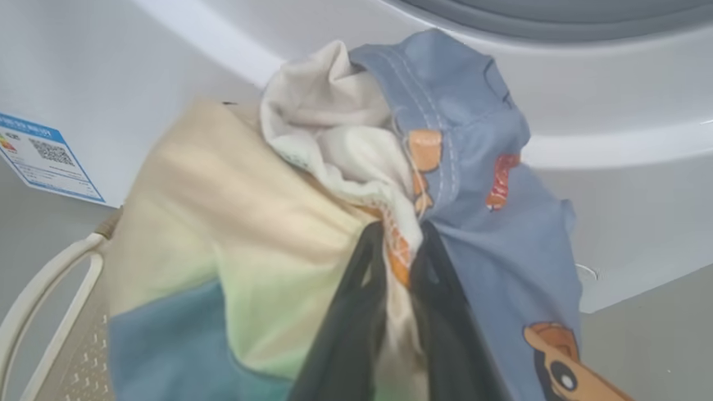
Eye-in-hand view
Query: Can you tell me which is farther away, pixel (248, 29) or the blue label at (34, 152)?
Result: the blue label at (34, 152)
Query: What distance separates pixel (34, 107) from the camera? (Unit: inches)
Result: roughly 10.4 in
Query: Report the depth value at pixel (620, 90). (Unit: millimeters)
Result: roughly 196 mm
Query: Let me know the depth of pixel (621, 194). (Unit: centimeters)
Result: roughly 25.0 cm
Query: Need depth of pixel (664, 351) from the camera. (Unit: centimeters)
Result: roughly 44.1 cm
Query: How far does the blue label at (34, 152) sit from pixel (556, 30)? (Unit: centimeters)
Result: roughly 35.5 cm
